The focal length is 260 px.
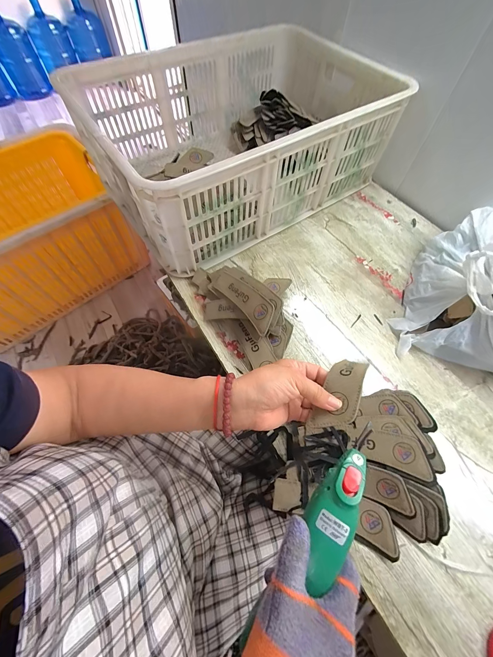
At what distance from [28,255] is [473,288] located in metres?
1.174

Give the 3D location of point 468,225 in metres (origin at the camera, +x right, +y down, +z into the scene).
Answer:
(0.419, -0.194, 0.484)

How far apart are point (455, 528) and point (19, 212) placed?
5.925ft

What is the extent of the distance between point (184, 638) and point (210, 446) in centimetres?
20.6

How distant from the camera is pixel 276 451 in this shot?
37.0 centimetres

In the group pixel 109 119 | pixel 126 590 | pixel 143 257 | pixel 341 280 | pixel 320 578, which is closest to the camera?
pixel 126 590

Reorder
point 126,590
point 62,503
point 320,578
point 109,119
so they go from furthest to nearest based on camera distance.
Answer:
point 109,119
point 320,578
point 126,590
point 62,503

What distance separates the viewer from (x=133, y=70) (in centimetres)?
57.7

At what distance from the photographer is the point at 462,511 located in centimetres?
34.4

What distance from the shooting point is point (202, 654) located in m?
0.291

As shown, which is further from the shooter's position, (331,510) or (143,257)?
(143,257)

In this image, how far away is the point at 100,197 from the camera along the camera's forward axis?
2.872 feet

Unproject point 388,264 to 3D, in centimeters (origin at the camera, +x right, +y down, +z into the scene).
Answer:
(31.0, -14.0, 55.9)

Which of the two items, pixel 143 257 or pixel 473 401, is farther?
pixel 143 257

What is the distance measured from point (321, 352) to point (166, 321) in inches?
31.24

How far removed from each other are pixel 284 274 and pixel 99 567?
48.5 cm

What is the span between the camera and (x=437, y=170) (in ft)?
1.931

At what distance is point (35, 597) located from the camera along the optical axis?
11.4cm

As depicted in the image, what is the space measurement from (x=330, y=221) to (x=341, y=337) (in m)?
0.322

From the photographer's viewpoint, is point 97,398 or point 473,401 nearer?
point 97,398

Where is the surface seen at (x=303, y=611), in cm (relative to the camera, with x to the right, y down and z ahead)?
(4.2, 21.2, 19.2)

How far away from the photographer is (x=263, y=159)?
0.410 meters

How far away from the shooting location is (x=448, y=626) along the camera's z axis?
291 millimetres
